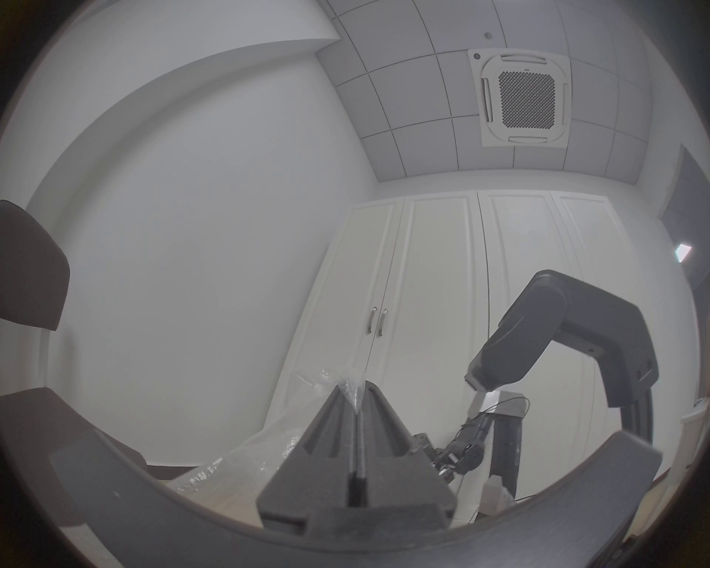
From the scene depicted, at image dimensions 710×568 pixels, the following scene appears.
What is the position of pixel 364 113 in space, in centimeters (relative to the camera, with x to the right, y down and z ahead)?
(10.3, -163.7, 145.4)

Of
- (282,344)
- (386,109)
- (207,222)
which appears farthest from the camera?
(386,109)

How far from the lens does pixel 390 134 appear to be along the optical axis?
159.9cm

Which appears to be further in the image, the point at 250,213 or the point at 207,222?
the point at 250,213

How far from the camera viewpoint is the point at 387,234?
93.1cm

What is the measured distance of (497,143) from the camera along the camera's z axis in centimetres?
124.9

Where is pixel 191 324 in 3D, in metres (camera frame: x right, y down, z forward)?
(-0.662, 0.164, 0.625)

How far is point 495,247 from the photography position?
65.4 cm

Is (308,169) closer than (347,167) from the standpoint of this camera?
Yes

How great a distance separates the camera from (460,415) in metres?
0.459

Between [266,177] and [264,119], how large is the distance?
37.1 centimetres

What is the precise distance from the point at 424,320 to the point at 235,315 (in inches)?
32.49

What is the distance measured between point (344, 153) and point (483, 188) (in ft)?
4.357

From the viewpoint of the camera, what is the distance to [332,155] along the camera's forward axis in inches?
54.19

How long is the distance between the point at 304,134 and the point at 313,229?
2.231 feet

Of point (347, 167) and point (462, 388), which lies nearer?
point (462, 388)

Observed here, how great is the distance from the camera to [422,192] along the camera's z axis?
1.759 meters

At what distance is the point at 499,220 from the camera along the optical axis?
69.6cm

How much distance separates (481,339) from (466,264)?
0.298m

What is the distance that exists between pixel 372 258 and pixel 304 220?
576 mm

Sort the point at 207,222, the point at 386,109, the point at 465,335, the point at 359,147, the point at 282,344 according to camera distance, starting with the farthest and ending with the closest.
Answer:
the point at 359,147 → the point at 386,109 → the point at 282,344 → the point at 207,222 → the point at 465,335

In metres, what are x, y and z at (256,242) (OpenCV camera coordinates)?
(-0.492, -0.210, 0.890)

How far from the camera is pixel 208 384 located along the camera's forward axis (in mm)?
666
